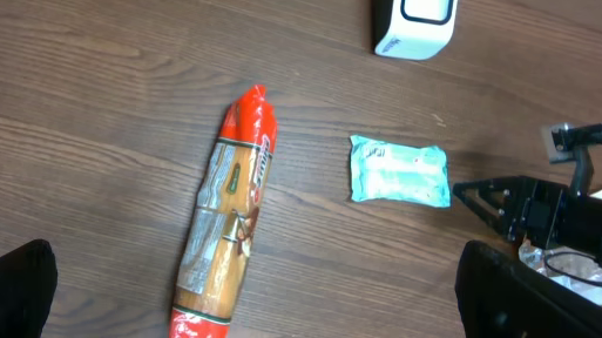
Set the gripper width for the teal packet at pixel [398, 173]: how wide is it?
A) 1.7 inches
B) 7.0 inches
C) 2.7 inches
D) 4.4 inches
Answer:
C)
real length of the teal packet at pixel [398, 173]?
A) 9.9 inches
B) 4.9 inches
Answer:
B)
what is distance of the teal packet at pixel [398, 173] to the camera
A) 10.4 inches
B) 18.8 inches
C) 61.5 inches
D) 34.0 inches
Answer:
B)
